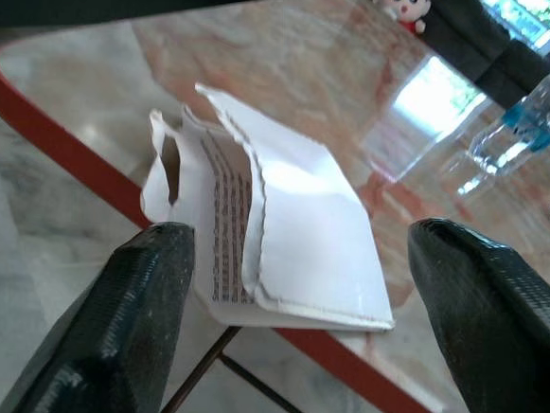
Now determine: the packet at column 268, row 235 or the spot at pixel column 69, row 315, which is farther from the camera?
the packet at column 268, row 235
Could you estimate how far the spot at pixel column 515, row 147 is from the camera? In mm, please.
approx. 388 mm
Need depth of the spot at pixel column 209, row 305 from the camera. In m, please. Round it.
approx. 0.13 m
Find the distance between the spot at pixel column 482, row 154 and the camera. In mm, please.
approx. 408 mm
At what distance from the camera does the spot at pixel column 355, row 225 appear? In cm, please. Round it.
approx. 18 cm
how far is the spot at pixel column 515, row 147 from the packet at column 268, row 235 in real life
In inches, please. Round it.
approx. 14 in
